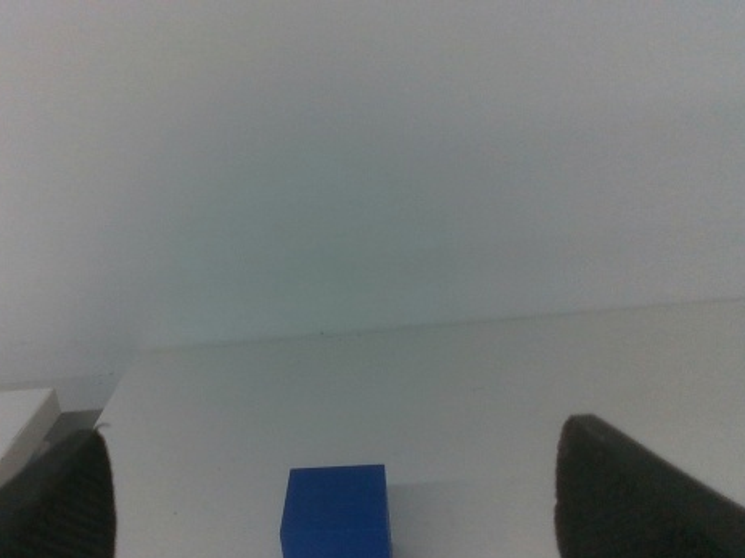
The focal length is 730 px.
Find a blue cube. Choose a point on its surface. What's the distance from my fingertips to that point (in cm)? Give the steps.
Where the fingertips would meet: at (334, 479), depth ≈ 11.9 cm
Blue cube: at (337, 547), depth ≈ 33.9 cm
Ahead = object depth - fingertip depth = 33.9 - 11.9 = 22.0 cm
Right of the fingertips ≈ 0.9 cm
Down from the fingertips ≈ 8.9 cm
Straight-line distance = √(ahead² + right² + down²) = √(22.0² + 0.9² + 8.9²) = 23.7 cm
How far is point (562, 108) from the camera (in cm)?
57.0
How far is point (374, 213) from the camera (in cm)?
60.6
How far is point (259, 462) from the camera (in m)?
0.480
